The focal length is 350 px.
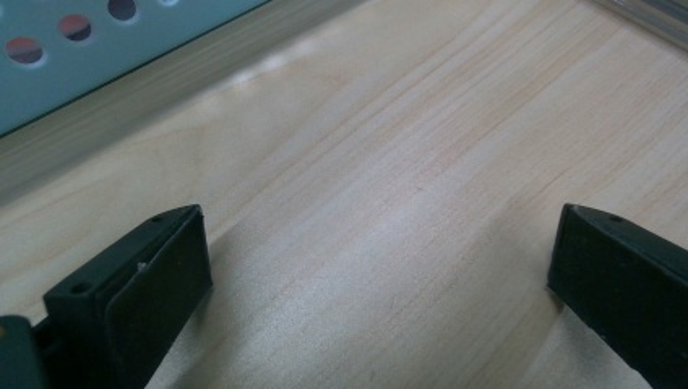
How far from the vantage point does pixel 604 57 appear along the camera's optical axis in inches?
5.39

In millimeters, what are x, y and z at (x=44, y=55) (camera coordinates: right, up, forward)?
(-91, 42, 106)

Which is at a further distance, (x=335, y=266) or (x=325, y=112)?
(x=325, y=112)

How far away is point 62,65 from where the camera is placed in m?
0.111

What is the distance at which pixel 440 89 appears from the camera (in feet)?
0.421

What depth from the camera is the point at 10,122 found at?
112 millimetres

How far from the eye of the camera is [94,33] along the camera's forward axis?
0.111 metres

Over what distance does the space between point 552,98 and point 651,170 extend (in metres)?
0.039

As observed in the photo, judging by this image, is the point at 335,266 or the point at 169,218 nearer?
the point at 169,218

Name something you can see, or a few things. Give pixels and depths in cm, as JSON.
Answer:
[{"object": "blue basket wall", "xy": [80, 55], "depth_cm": 11.3}]

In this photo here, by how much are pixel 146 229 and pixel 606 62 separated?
16.6 cm

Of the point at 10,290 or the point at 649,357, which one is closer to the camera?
the point at 649,357

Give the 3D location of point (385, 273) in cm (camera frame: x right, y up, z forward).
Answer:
(1.1, -2.2, 9.8)

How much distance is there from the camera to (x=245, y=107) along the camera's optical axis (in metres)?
0.123

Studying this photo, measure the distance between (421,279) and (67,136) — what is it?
4.87 inches

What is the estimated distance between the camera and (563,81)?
0.429 feet

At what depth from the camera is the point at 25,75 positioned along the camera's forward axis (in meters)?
0.106

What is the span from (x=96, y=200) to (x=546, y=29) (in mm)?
177
